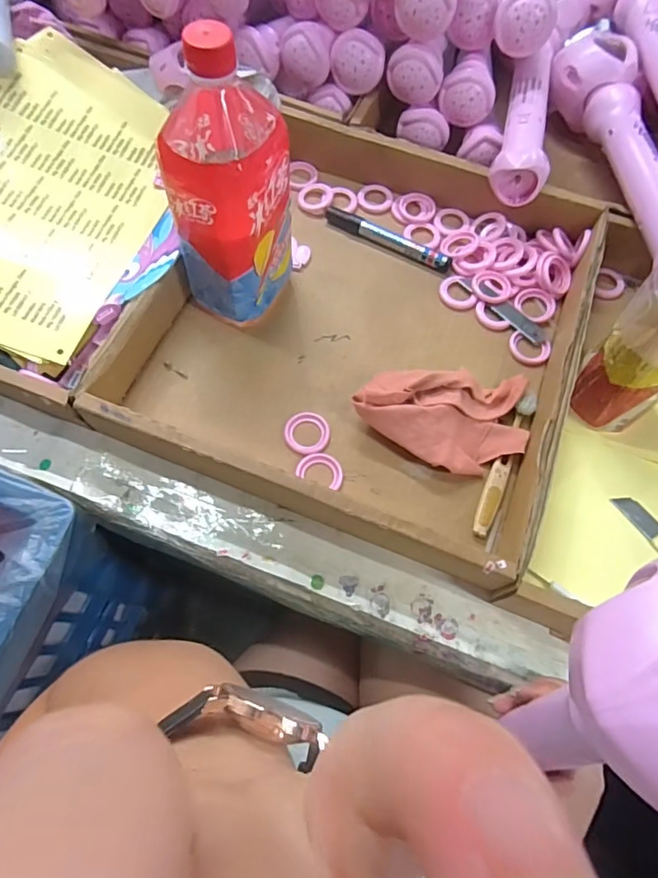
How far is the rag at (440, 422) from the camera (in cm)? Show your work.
Edge pixels: (366, 425), (526, 430)
Actual size ~ 13.1 cm
Apparent size = sqrt((526 - 366)**2 + (430 - 425)**2) = 160 px
Focal length ~ 530 px
Distance = focal length * actual size / apparent size = 530 * 13.1 / 160 = 43.4 cm
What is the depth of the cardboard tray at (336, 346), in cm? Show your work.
Edge pixels: (98, 352), (536, 536)
Actual size ~ 41.7 cm
Apparent size = sqrt((536 - 98)**2 + (536 - 352)**2) = 475 px
Distance = focal length * actual size / apparent size = 530 * 41.7 / 475 = 46.5 cm
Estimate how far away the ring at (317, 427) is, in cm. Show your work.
Edge pixels: (283, 433), (330, 433)
Actual size ~ 4.0 cm
Apparent size = 330 - 283 = 47 px
Distance = focal length * actual size / apparent size = 530 * 4.0 / 47 = 45.1 cm
